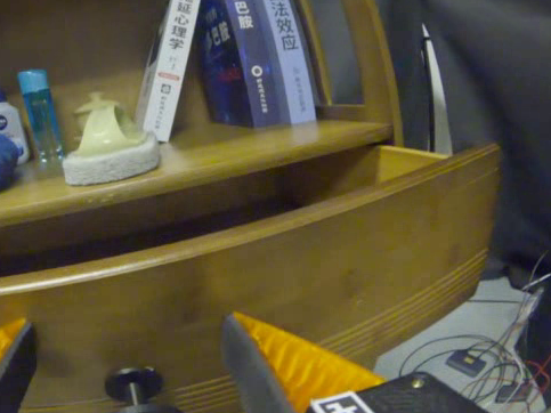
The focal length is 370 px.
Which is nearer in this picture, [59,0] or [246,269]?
[246,269]

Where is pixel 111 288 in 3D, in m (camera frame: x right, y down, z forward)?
(-0.062, 0.038, 0.132)

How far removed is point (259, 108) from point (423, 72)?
0.75 m

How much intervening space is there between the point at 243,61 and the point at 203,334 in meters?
0.34

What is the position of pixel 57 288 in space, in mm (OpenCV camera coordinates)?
(-81, 38, 123)

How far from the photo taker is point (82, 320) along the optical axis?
0.426 feet

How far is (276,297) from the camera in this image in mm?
168

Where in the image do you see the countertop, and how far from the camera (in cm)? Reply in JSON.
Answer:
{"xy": [211, 162], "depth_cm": 26.9}

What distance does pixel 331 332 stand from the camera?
191 millimetres

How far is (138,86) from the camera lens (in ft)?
1.75

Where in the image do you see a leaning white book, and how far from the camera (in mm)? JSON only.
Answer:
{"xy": [170, 54], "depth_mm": 384}

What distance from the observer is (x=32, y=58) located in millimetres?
443

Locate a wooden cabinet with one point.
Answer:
(120,99)

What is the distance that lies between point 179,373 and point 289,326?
0.06m

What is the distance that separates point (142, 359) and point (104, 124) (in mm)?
195

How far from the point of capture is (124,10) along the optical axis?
1.609 feet

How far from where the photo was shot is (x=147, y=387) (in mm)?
144

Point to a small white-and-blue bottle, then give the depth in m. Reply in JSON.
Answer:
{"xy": [2, 120], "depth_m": 0.395}

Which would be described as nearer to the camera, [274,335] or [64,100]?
[274,335]

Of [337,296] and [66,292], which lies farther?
[337,296]

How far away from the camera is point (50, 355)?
12.7cm
